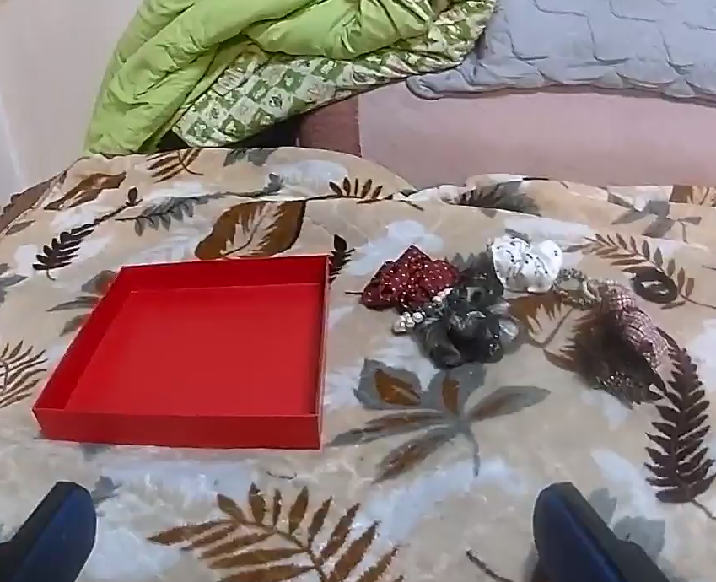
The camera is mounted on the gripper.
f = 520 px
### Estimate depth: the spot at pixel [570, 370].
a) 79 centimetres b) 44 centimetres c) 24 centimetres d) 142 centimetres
b

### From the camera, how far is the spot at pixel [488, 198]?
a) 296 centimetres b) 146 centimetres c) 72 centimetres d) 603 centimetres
c

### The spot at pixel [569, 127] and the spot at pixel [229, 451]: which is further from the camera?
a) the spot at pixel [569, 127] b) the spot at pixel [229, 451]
a

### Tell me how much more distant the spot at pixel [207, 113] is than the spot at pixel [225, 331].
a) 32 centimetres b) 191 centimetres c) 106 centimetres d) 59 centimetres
a

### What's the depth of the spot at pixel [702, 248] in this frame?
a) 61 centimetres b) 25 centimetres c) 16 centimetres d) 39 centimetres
a

